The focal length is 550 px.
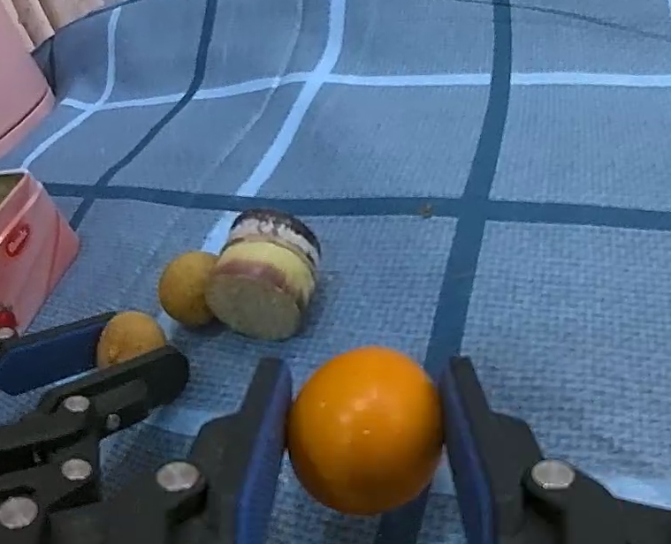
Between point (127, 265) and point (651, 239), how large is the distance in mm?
215

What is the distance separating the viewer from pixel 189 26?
1.206 feet

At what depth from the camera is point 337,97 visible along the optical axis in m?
0.283

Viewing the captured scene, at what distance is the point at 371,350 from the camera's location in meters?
0.121

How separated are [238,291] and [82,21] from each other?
0.398 metres

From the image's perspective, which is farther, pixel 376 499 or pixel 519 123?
pixel 519 123

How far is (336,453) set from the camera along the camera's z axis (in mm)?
106

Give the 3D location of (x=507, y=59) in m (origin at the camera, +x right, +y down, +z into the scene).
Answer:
(0.093, -0.115, 0.267)

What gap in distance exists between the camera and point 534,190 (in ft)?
0.652

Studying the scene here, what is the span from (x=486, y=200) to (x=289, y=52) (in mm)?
191

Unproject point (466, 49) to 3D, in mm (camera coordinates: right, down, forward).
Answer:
(73, -125, 280)

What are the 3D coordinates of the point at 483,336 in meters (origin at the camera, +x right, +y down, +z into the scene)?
(0.045, 0.020, 0.161)

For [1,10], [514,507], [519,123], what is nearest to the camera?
[514,507]

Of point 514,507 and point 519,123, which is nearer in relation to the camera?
point 514,507

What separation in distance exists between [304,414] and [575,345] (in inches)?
3.40

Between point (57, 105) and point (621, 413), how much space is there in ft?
1.576

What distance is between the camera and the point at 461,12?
28.6 cm

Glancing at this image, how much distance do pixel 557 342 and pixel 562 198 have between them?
6.6cm

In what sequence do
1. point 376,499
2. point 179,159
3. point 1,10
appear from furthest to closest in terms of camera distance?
point 1,10
point 179,159
point 376,499

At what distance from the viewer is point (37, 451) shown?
0.113 metres

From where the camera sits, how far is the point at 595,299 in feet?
0.516

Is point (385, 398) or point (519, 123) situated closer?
point (385, 398)

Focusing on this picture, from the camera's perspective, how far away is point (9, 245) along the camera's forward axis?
0.694 feet
